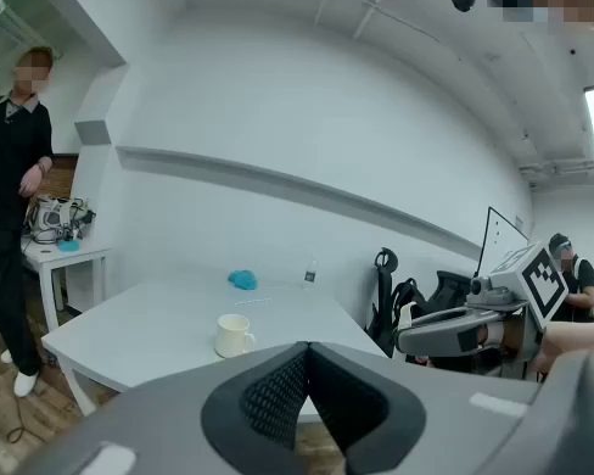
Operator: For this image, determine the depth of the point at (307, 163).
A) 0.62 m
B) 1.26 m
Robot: B)
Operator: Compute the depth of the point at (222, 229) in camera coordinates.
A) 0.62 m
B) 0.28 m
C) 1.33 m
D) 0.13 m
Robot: C)
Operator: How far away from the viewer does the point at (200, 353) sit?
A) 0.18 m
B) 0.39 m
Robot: B)
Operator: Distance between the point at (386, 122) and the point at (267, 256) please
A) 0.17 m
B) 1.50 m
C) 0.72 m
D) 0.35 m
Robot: B)
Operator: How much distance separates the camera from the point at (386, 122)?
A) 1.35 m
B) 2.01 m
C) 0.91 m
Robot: A)
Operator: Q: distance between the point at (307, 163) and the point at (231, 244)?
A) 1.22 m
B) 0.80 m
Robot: B)
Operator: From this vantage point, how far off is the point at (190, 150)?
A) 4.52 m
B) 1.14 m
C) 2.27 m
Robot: B)
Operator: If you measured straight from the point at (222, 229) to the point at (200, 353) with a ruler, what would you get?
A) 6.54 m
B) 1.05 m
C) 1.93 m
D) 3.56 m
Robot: B)
